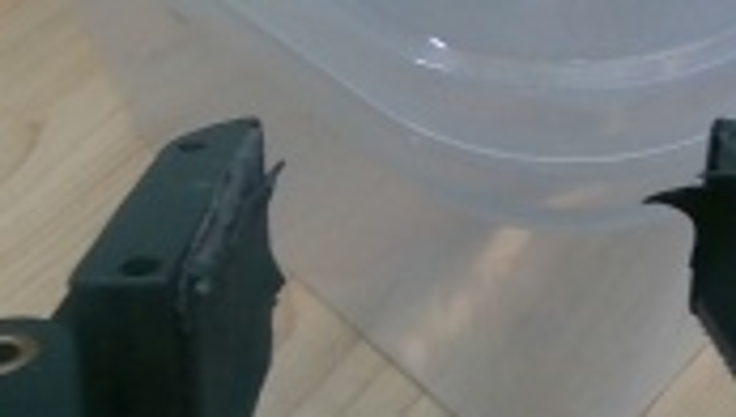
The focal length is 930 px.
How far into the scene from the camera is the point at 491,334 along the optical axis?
16.9cm

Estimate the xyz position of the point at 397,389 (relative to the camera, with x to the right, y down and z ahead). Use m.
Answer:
(0.007, 0.040, 0.207)

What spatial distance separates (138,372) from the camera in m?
0.078

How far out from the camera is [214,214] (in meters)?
0.088

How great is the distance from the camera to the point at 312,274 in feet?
0.711

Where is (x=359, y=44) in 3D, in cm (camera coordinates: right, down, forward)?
(-0.1, -2.1, 11.7)

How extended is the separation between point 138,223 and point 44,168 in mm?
188

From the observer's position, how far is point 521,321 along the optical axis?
16.2 centimetres

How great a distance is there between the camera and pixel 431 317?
0.180 m

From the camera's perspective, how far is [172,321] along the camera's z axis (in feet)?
0.253

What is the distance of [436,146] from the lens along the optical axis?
0.409ft

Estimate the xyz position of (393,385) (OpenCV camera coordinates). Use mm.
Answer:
(6, 40, 208)

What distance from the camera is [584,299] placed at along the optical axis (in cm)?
15.6
